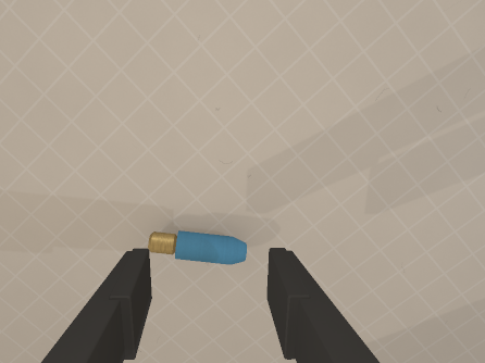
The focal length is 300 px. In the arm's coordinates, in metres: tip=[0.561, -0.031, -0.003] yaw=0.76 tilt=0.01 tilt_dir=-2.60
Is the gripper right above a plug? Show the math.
Plug: at (199, 247)
Going straight down, the gripper lands at: (209, 251)
Gap right in the image ~ -0.005 m
Gap up in the image ~ 0.002 m
Image right, in the arm's axes = (cos(yaw), sin(yaw)) = (cos(0.76), sin(0.76)) = (0.725, 0.689)
Image up, in the arm's axes = (-sin(yaw), cos(yaw)) = (-0.689, 0.725)
Move = gap right * image right + gap up * image up = -0.005 * (0.725, 0.689) + 0.002 * (-0.689, 0.725) = (-0.005, -0.002) m
New position = tip + move = (0.561, -0.031) + (-0.005, -0.002) = (0.556, -0.033) m
Length of the move = sqrt((-0.005)**2 + (-0.002)**2) = 0.005 m
Lined up (within 0.02 m)? 0.005 < 0.02, so yes
